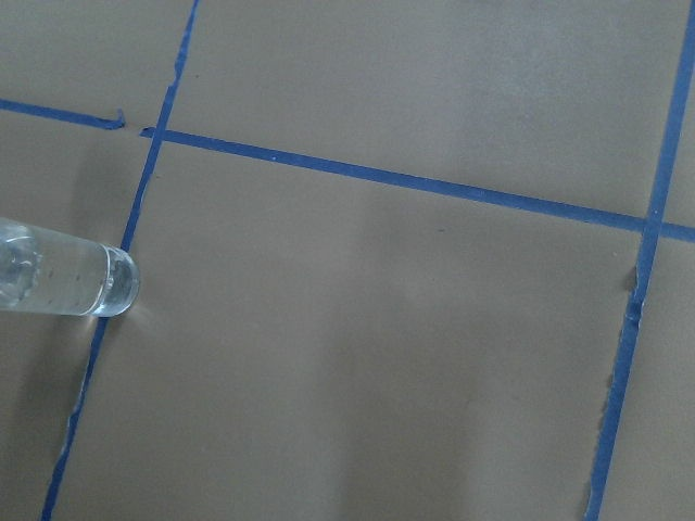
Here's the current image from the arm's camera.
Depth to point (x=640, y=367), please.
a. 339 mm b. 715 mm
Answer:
a
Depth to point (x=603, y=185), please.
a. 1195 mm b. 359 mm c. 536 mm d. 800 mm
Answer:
b
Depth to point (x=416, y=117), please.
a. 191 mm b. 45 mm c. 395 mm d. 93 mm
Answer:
c
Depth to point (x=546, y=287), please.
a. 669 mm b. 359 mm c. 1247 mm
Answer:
b
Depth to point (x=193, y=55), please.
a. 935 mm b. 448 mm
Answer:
b
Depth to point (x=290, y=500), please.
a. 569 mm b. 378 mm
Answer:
b
